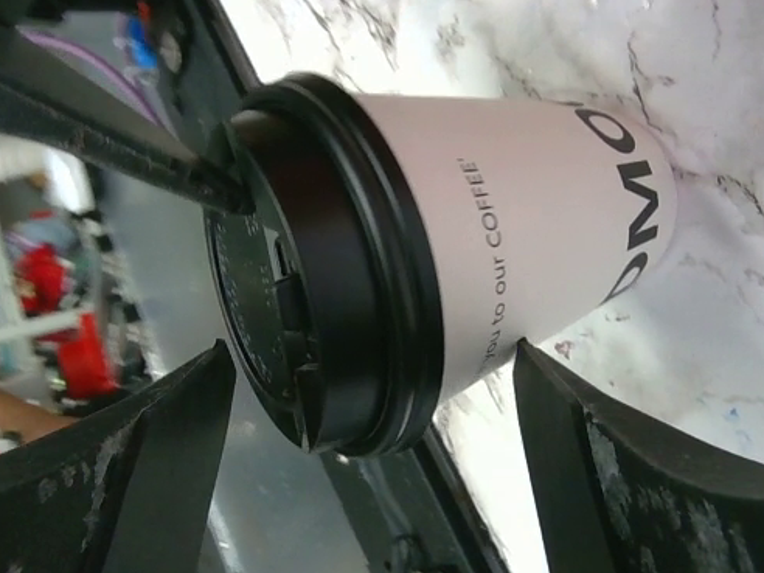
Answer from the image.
**Question:** How far does the black lid lie from the point of view of this shot?
**Answer:** Depth: 0.110 m.

**Question:** Tell me the sideways offset of the cup relative to the end effector.
**Answer:** Something like 0.011 m to the right.

